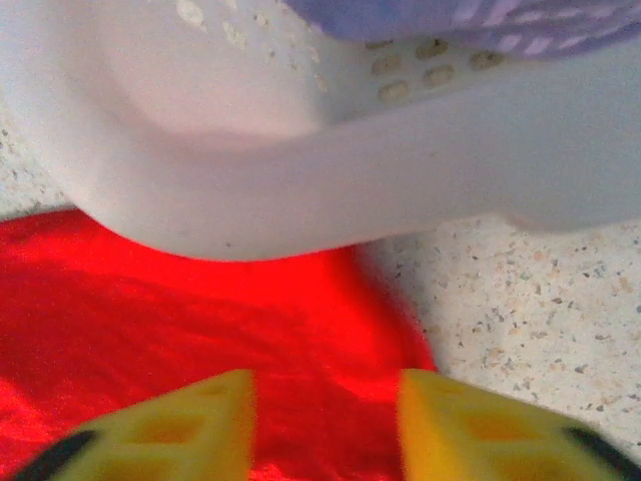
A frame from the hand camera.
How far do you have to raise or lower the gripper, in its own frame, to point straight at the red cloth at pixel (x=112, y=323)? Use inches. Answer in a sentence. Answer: Move 1.5 in down.
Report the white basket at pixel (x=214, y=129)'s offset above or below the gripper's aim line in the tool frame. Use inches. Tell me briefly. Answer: Just 1.8 in up.
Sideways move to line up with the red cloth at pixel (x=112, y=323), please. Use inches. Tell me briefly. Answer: 3.8 in left or so.
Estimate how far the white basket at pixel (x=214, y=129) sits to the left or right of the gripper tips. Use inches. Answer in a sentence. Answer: My estimate is 1.6 in left.
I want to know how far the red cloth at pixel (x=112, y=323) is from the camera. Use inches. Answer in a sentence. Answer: It's roughly 6.9 in from the lens.
